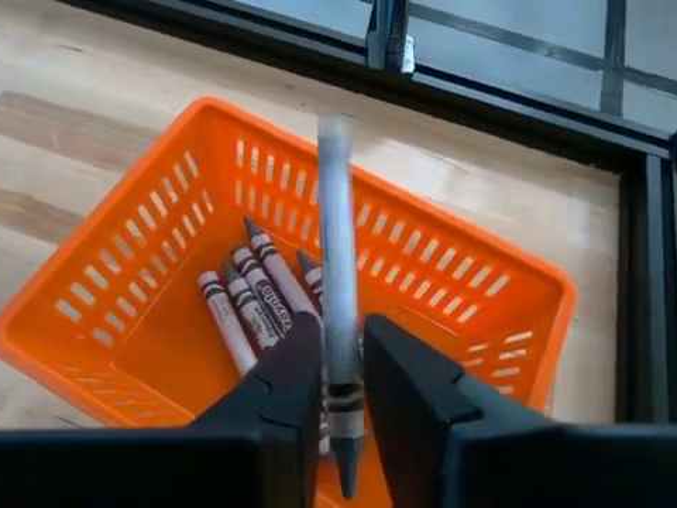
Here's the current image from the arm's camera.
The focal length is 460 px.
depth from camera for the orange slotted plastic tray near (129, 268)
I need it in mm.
About 168 mm.

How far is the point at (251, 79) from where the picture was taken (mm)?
Depth: 257 mm.

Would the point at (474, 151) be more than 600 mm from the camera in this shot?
nope

